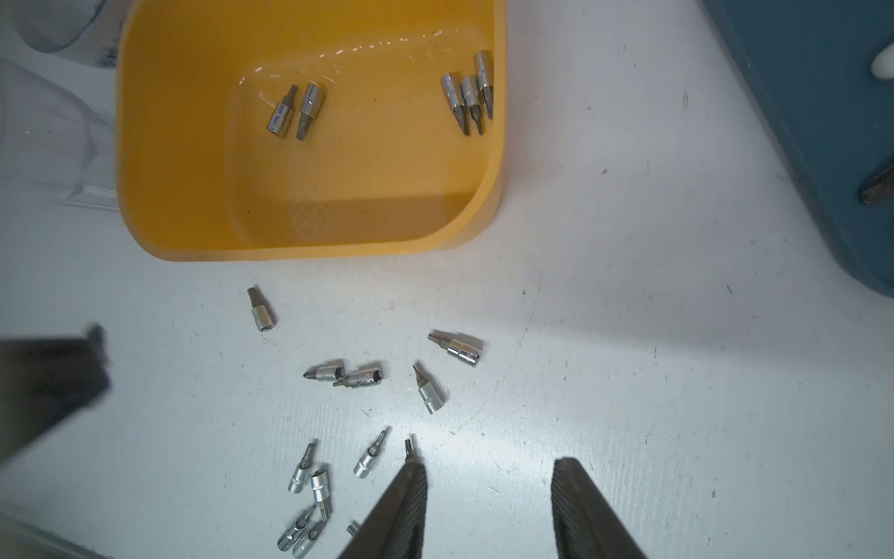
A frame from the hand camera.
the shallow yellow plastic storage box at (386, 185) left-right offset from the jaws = Left by 5.7cm
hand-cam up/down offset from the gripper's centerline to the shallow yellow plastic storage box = Up by 5.0cm
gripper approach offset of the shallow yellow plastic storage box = 16.6cm
